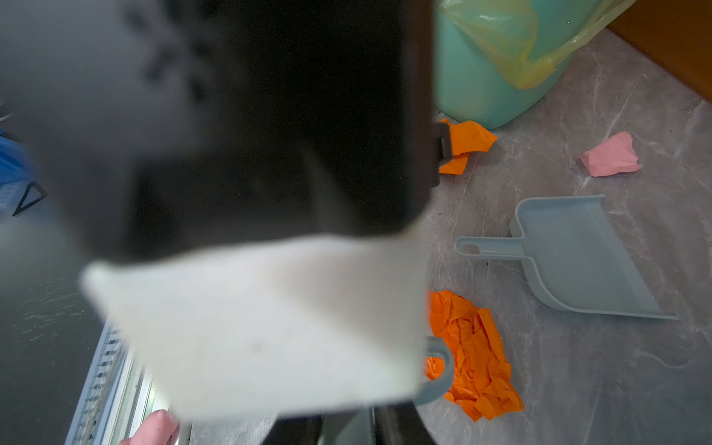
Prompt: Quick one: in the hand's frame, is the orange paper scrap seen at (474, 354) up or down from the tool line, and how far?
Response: Move the gripper 122 mm down.

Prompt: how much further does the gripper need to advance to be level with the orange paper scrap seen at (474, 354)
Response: Looks like 88 mm.

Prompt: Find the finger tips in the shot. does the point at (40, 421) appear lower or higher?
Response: In the shot, the point at (40, 421) appears lower than the finger tips.

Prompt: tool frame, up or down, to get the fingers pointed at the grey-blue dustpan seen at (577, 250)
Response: Go down.

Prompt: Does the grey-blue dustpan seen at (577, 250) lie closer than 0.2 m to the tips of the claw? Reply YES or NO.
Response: NO

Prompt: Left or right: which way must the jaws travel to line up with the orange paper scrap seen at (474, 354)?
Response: Looks like right.

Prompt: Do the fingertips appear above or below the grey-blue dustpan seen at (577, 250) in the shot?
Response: In the shot, the fingertips are below the grey-blue dustpan seen at (577, 250).

